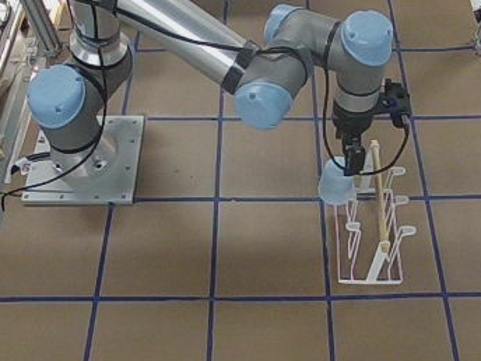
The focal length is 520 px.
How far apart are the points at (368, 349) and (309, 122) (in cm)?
58.4
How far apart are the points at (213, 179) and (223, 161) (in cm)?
5.6
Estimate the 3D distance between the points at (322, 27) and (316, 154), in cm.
48.2
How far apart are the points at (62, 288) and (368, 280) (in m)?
0.638
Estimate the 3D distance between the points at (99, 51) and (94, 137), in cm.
18.7
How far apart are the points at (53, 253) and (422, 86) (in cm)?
99.8
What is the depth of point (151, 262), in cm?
110.9
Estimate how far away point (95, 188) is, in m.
1.185
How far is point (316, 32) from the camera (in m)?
0.780
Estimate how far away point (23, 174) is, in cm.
121.3
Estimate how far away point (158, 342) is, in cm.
102.1
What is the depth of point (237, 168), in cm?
122.6
